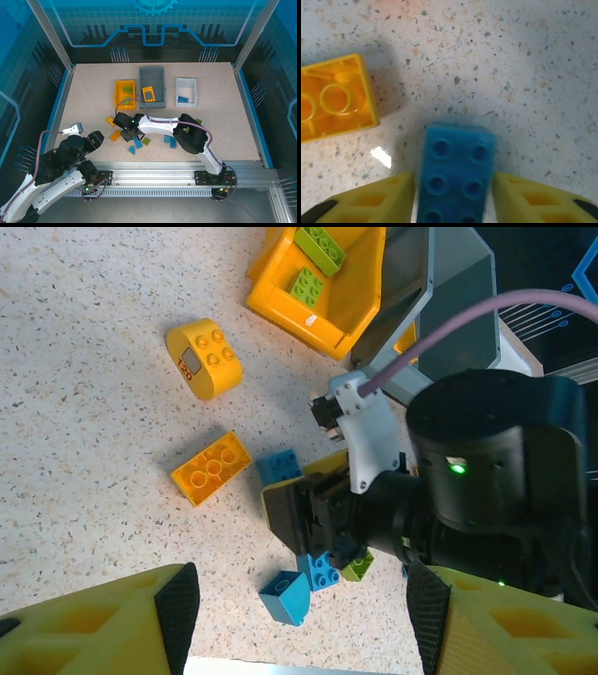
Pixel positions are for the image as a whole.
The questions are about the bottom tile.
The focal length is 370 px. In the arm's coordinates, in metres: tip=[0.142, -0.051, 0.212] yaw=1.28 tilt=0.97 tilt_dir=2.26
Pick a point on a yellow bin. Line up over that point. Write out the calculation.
Yellow bin: at (360, 293)
Spot straight below the gripper: (118, 563)
Error right in the image ≈ 0.193 m
Error up in the image ≈ 0.280 m
Image right, in the arm's axes = (cos(yaw), sin(yaw)) = (cos(1.28), sin(1.28)) = (0.287, 0.958)
Image up, in the arm's axes = (-sin(yaw), cos(yaw)) = (-0.958, 0.287)
Move = error right · image right + error up · image up = 0.193 · (0.287, 0.958) + 0.280 · (-0.958, 0.287) = (-0.213, 0.265) m
Goal = tip + move = (0.142, -0.051) + (-0.213, 0.265) = (-0.071, 0.214) m
Length of the move = √((-0.213)² + 0.265²) = 0.340 m
Already lined up (within 0.02 m)? 0.340 ≥ 0.02, so no
